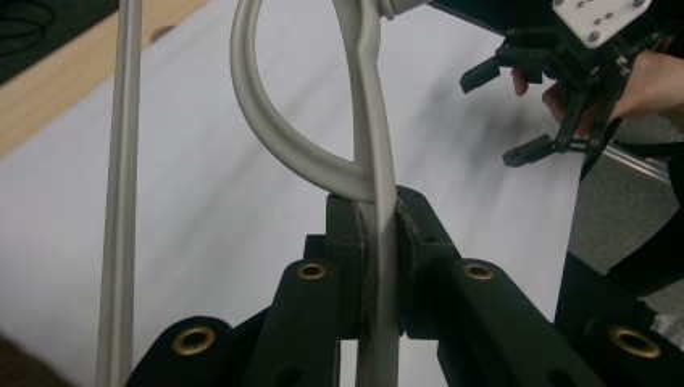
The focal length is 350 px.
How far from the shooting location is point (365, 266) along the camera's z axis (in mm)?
84

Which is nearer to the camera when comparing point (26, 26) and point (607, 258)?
point (607, 258)

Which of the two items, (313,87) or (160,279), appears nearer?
(160,279)

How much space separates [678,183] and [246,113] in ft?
1.600

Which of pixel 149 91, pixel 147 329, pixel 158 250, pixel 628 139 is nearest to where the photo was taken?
pixel 147 329

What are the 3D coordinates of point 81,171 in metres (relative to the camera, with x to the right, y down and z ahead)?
(-0.240, -0.020, 0.321)

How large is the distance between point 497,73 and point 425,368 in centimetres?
28.6

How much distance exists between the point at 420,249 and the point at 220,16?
0.477 metres

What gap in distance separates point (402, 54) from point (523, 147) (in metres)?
0.221

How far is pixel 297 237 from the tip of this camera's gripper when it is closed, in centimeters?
21.1

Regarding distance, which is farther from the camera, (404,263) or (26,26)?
(26,26)

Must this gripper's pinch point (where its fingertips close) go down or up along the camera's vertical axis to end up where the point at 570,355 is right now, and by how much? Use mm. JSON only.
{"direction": "down", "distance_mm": 16}

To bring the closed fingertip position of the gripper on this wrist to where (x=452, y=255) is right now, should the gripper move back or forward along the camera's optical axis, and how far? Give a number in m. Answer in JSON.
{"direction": "back", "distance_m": 0.036}

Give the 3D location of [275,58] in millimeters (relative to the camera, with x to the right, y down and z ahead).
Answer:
(-80, -165, 430)

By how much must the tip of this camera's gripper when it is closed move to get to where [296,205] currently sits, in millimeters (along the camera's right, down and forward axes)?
(-52, 5, 218)

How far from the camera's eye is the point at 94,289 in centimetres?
27.4

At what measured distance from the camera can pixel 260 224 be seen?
31.7 centimetres

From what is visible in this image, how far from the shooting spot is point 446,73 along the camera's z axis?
44.6 centimetres

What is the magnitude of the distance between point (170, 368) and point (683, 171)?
519mm

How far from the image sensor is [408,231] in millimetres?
81

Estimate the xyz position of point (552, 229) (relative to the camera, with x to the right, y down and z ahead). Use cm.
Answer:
(21.5, 3.7, 35.1)

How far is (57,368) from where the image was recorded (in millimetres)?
247

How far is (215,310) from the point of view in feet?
0.910

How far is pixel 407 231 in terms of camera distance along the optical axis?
0.081 metres

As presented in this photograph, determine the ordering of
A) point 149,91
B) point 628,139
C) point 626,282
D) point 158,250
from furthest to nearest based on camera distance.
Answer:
point 628,139
point 626,282
point 149,91
point 158,250

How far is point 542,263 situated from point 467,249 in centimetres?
7.6

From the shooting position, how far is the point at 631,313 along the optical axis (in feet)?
1.342
